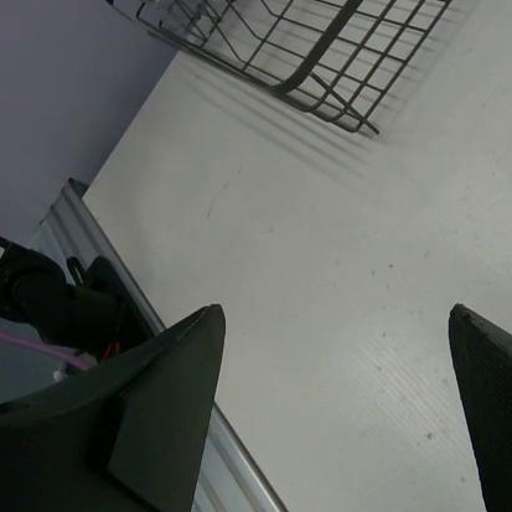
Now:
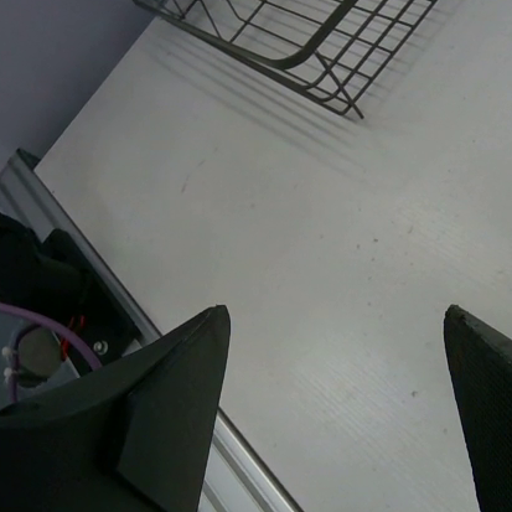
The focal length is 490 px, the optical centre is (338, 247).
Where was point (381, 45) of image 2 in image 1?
[391, 53]
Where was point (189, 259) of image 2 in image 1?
[214, 286]
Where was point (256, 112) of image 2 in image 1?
[275, 132]
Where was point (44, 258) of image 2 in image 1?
[80, 289]
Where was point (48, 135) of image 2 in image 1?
[95, 164]
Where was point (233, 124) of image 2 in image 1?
[254, 146]
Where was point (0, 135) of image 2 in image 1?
[52, 168]
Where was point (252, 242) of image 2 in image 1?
[271, 268]
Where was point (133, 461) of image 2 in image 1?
on the gripper
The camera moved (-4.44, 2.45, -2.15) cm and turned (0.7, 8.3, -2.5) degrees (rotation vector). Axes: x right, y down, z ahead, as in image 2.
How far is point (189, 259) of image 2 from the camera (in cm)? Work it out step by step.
In image 1: (214, 286)
Lens distortion: small
Corrected for the turn = (214, 286) rotated by (-0.7, -8.3, 2.5) degrees = (133, 287)
Parallax in x = 133 - 189 = -56 px
Pixels from centre = 133 - 338 = -205 px
Depth = (focal length * move right - pixels from centre * move ahead) / parallax = (490 * (-4.44) - (-205) * (-2.15)) / (-56) = (-2175.6 - 440.75) / (-56) = -2616.35 / (-56) = 46.7 cm
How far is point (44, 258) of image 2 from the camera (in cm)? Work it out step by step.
In image 1: (80, 289)
Lens distortion: small
Corrected for the turn = (80, 289) rotated by (-0.7, -8.3, 2.5) degrees = (-21, 285)
Parallax in x = -21 - 44 = -65 px
Pixels from centre = -21 - 338 = -359 px
Depth = (focal length * move right - pixels from centre * move ahead) / parallax = (490 * (-4.44) - (-359) * (-2.15)) / (-65) = (-2175.6 - 771.85) / (-65) = -2947.45 / (-65) = 45.3 cm
